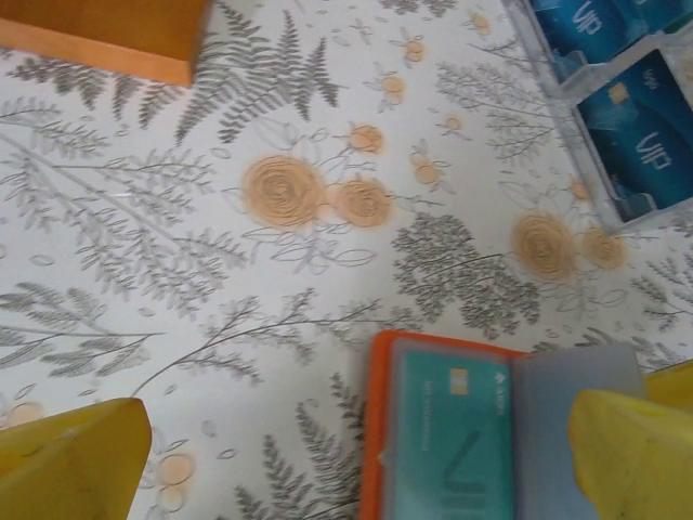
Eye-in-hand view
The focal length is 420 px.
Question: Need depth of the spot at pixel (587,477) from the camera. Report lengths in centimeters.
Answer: 8.9 centimeters.

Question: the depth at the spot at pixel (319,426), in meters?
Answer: 0.178 meters.

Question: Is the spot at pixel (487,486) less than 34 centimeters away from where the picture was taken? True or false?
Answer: True.

